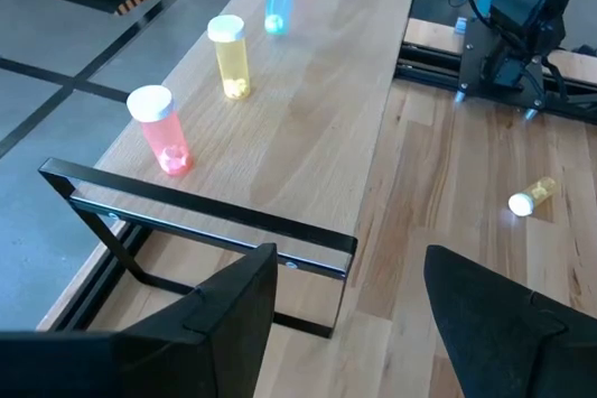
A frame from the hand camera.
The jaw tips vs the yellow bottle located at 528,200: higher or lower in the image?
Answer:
Lower
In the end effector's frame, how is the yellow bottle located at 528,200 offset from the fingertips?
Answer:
Right by 22.9cm, down by 9.1cm and forward by 30.4cm
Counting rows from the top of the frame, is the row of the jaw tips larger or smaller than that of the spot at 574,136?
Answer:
Larger
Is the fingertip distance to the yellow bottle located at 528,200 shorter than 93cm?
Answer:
Yes
